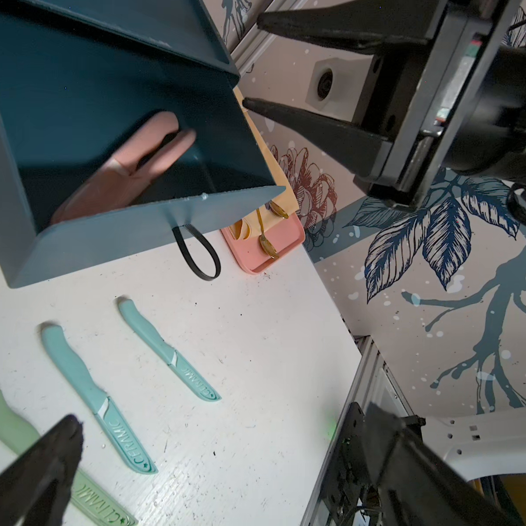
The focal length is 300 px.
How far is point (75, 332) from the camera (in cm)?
29.7
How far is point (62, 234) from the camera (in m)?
0.115
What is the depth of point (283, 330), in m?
0.525
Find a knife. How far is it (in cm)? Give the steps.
Location: (67, 360)
Edge pixels: (43, 325), (148, 473)
Size in the image = √((148 - 43)² + (473 - 325)²) = 181 px
Actual size ≈ 16.9 cm
Depth = focal length × actual size / size in the image = 300 × 16.9 / 181 = 28.0 cm
